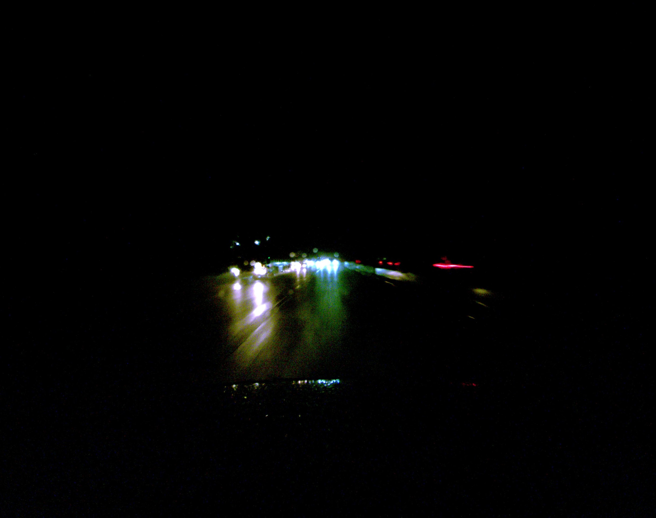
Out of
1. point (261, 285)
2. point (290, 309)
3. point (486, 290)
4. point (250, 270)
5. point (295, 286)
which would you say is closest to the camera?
point (486, 290)

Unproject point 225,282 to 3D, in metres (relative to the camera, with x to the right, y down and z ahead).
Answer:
(-8.48, 1.75, 18.82)

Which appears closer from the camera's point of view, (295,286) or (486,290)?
(486,290)

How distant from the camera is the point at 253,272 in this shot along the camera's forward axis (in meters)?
20.6

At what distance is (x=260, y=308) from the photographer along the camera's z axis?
8.37 metres

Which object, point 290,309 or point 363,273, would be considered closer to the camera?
point 290,309

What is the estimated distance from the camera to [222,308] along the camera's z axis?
842 centimetres

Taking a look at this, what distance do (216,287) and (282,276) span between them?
29.0 ft

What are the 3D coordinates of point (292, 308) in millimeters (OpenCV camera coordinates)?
(-1292, 1635, 8096)

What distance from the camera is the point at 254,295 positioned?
455 inches

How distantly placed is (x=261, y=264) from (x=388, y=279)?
39.2 ft

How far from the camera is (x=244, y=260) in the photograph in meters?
20.6

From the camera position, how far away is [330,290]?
11.9 metres

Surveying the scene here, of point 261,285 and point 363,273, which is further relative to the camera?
point 363,273

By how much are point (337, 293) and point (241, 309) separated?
4.41m

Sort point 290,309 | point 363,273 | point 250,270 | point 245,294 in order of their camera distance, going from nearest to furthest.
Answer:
point 290,309, point 245,294, point 250,270, point 363,273

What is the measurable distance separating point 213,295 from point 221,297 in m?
1.11

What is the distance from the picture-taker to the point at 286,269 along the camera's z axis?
107ft

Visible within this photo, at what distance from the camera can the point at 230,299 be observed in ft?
33.7

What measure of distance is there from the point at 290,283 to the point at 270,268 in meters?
7.79

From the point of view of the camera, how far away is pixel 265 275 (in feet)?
71.9

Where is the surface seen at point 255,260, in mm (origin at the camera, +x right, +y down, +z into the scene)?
(-6587, -94, 20618)

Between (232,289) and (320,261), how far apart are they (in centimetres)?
6526
